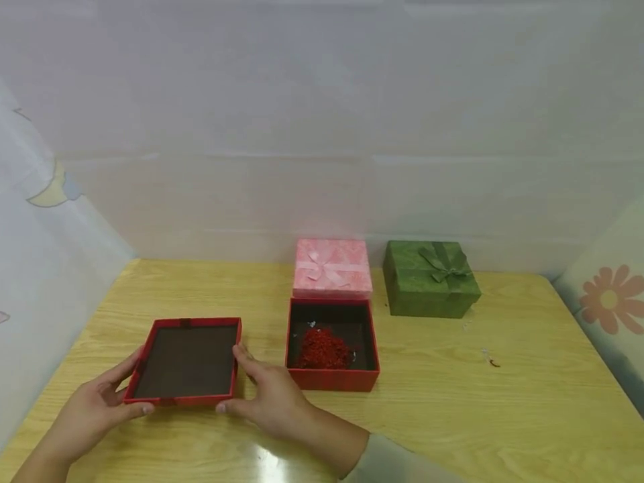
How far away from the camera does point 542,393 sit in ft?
1.86

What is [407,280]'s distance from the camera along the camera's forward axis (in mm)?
611

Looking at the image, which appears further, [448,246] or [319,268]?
[448,246]

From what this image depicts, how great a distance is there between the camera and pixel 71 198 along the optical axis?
1.800 ft

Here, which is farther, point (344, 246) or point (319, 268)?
point (344, 246)

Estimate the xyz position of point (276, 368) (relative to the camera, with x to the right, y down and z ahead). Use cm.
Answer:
(-6.4, 19.6, 44.2)

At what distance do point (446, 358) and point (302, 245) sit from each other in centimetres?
36.0

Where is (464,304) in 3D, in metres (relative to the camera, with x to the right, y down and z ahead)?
(0.271, 0.134, 0.630)

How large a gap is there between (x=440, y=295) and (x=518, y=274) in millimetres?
274

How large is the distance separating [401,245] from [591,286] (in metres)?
0.41

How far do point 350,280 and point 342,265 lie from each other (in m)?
0.04

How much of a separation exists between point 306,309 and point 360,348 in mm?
131

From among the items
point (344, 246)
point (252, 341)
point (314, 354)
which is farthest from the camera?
point (344, 246)

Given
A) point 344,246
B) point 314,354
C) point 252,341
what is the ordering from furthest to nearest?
1. point 344,246
2. point 252,341
3. point 314,354

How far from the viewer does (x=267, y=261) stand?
0.74m

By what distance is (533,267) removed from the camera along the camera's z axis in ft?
2.45

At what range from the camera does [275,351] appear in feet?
1.95

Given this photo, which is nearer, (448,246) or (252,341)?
(252,341)

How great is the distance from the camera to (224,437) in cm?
48.4

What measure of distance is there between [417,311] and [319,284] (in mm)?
208

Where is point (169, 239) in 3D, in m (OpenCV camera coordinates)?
(-0.334, -0.005, 0.677)

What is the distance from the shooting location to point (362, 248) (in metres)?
0.68

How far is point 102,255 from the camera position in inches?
24.01
